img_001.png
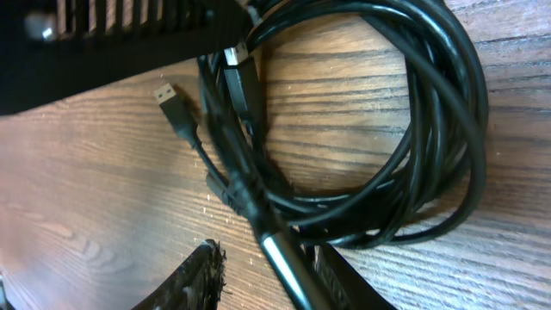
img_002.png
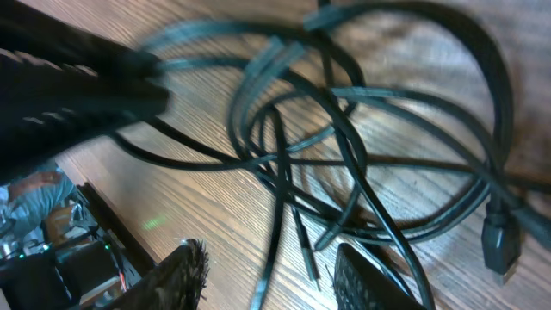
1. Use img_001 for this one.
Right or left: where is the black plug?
left
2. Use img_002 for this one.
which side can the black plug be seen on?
right
